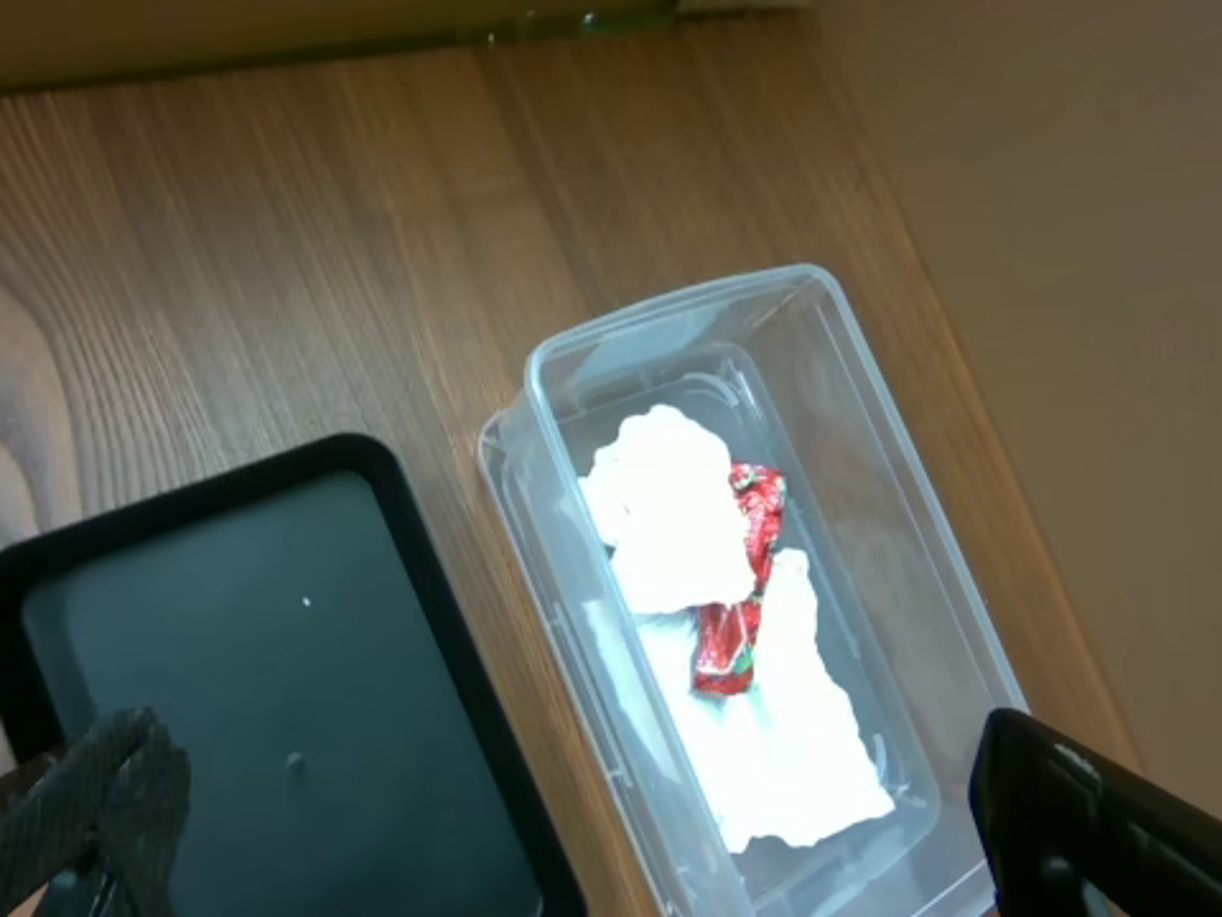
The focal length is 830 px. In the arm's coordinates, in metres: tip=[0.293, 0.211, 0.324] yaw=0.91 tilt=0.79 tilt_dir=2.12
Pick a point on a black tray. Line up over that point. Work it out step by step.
Black tray: pixel (235, 607)
Spot straight below the gripper: (343, 700)
Error right in the picture ≈ -0.053 m
Error up in the picture ≈ 0.042 m
Picture right, in the arm's axes = (cos(yaw), sin(yaw)) = (cos(0.91), sin(0.91)) = (0.614, 0.790)
Picture up, in the arm's axes = (-sin(yaw), cos(yaw)) = (-0.790, 0.614)
Move = error right × picture right + error up × picture up = -0.053 × (0.614, 0.790) + 0.042 × (-0.790, 0.614) = (-0.066, -0.016) m
Goal = tip + move = (0.293, 0.211) + (-0.066, -0.016) = (0.227, 0.195) m
Distance to move = √((-0.066)² + (-0.016)²) = 0.068 m
Already lined up (within 0.02 m)? 0.068 ≥ 0.02, so no
